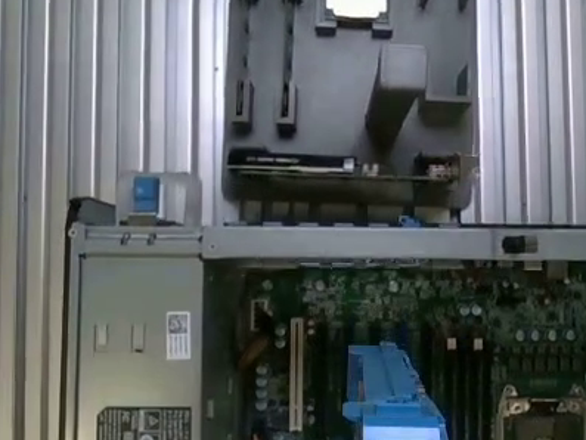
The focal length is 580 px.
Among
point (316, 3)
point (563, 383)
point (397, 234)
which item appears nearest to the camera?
point (397, 234)

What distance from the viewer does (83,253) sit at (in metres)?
0.320

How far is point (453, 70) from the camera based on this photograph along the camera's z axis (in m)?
0.477

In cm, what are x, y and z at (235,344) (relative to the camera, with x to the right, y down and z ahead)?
(-3.9, 8.7, 40.7)

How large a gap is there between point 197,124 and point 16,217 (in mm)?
165

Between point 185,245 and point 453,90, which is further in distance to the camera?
point 453,90

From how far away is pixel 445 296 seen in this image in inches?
17.88

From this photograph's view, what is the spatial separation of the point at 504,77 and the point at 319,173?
20.0 cm

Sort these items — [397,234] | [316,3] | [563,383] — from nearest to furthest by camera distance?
[397,234] → [563,383] → [316,3]

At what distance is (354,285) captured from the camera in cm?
46.0

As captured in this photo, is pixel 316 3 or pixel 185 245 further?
pixel 316 3

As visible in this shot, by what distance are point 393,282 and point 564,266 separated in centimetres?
13.1

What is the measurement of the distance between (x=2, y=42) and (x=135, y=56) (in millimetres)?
112

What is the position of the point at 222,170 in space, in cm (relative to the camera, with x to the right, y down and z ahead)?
(-5.6, -4.0, 48.4)

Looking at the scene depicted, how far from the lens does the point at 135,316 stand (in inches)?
12.58

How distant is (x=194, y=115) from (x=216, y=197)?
0.071 metres

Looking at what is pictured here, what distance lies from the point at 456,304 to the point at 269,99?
22.5 cm

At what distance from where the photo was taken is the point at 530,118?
479 mm

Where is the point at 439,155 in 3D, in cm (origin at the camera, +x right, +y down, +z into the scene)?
(11.1, -4.9, 43.4)

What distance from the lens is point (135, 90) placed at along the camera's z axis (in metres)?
0.503

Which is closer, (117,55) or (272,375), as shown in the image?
(272,375)

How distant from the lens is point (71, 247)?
32.0cm

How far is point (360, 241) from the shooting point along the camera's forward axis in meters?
0.311
